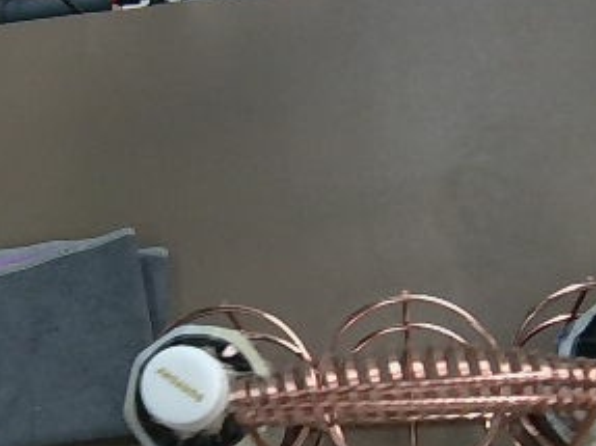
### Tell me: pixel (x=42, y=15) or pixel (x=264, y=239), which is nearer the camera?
pixel (x=264, y=239)

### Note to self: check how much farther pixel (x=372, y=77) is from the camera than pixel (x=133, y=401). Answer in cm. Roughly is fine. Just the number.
24

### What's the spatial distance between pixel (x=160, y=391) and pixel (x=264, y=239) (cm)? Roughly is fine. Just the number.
25

